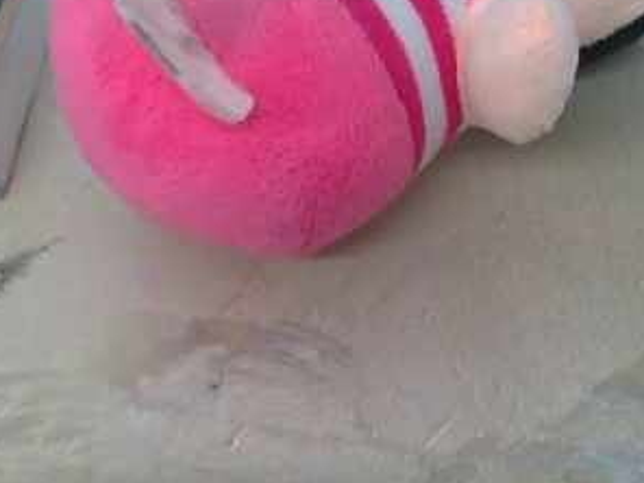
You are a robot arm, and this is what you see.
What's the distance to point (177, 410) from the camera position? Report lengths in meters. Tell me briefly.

Point (177, 410) has a depth from the camera of 0.179 meters.

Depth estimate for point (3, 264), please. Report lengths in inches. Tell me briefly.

Point (3, 264) appears at a camera distance of 8.4 inches.

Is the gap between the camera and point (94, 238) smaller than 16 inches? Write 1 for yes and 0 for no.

1

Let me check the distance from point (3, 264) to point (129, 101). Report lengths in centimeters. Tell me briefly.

A straight line from point (3, 264) to point (129, 101) would be 7.3 centimeters long.

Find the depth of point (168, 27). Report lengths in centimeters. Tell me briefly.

Point (168, 27) appears at a camera distance of 14.8 centimeters.

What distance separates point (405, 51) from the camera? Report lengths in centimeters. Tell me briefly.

Point (405, 51) appears at a camera distance of 16.8 centimeters.

